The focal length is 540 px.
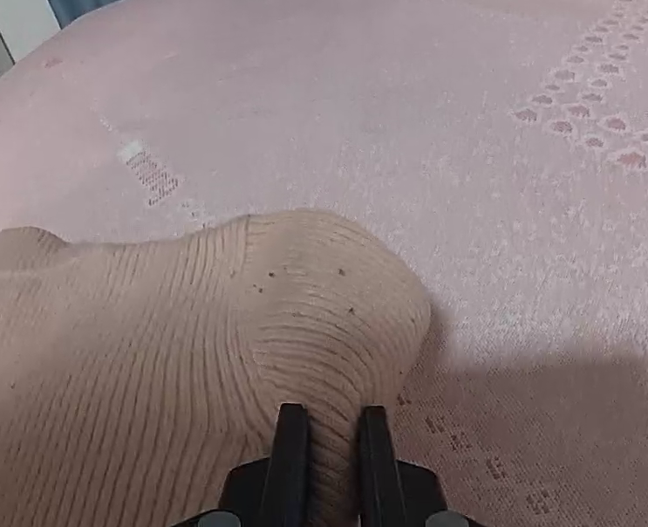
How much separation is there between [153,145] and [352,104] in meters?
0.162

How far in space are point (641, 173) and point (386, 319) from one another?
0.178 metres

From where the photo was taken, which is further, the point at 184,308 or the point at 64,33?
the point at 64,33

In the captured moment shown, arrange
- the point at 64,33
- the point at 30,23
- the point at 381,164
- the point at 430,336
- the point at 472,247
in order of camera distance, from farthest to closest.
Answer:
the point at 30,23 → the point at 64,33 → the point at 381,164 → the point at 472,247 → the point at 430,336

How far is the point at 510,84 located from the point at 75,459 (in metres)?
0.331

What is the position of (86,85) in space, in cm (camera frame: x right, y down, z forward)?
(-31.6, -24.0, 64.4)

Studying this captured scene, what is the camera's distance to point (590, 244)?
21.2 cm

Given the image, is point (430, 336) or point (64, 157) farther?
point (64, 157)

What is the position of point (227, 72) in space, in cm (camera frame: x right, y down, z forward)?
(-9.3, -18.4, 49.3)

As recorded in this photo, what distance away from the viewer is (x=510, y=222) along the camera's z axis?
0.235 metres

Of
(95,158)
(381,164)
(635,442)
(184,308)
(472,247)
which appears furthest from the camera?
(95,158)

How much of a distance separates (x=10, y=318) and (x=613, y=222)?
10.61 inches

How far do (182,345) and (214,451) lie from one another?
0.045 metres

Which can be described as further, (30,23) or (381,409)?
(30,23)

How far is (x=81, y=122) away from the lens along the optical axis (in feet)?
1.711

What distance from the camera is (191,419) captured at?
0.444ft

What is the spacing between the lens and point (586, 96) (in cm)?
30.3

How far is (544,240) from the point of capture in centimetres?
22.1

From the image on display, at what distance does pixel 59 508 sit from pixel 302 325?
0.085 metres

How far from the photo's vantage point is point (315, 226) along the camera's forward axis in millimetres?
185

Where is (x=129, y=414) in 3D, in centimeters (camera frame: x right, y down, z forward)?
(-5.6, 4.2, 14.3)

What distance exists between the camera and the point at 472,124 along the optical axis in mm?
305

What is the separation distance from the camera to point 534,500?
141 mm
